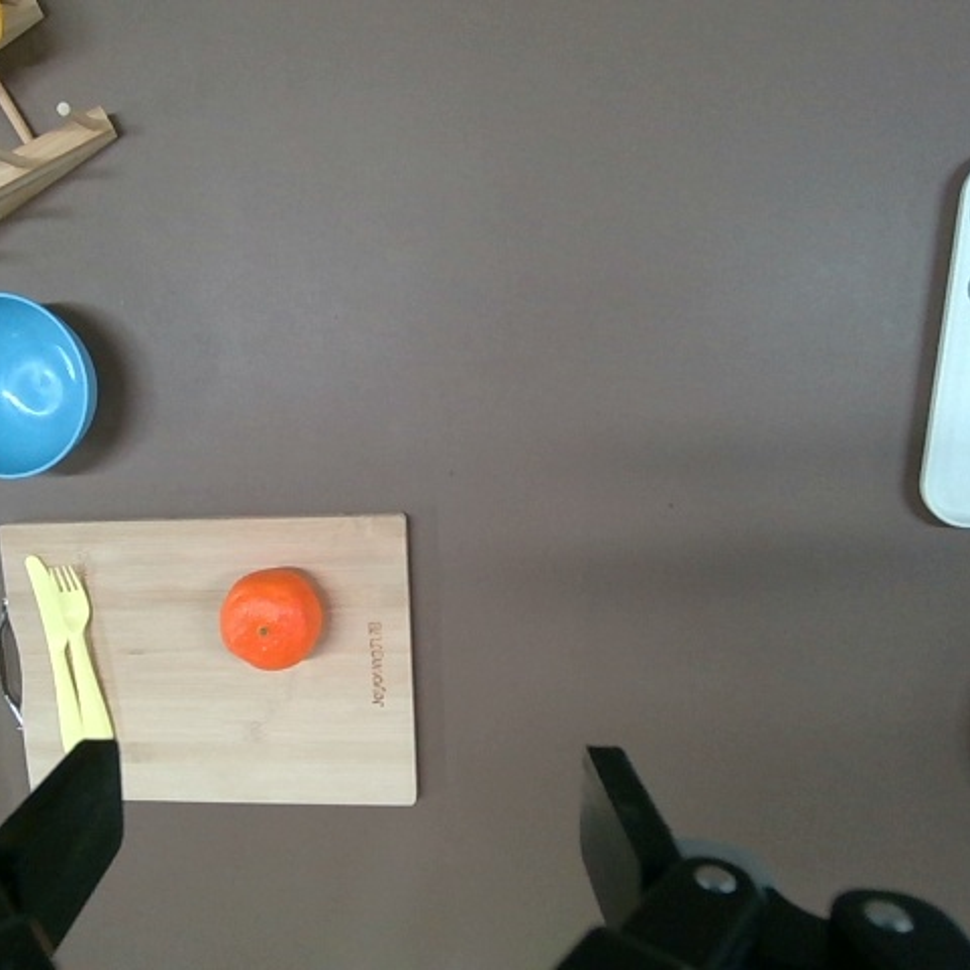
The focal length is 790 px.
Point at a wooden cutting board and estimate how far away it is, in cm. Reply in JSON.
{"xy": [318, 732], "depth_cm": 63.1}
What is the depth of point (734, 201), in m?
0.556
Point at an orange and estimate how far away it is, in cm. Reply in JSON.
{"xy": [271, 615], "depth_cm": 55.9}
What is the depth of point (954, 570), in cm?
58.3
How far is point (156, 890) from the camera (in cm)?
67.8
